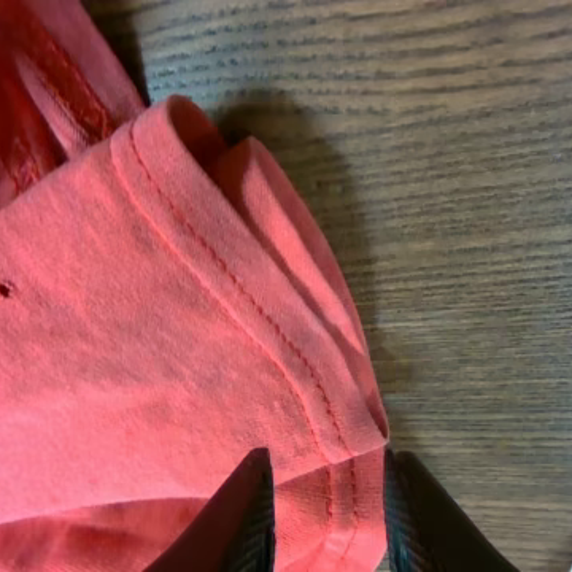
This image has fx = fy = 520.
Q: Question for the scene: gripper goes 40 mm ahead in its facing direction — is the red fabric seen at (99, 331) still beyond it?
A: No.
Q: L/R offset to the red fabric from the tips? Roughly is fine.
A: For the red fabric: 50 mm left.
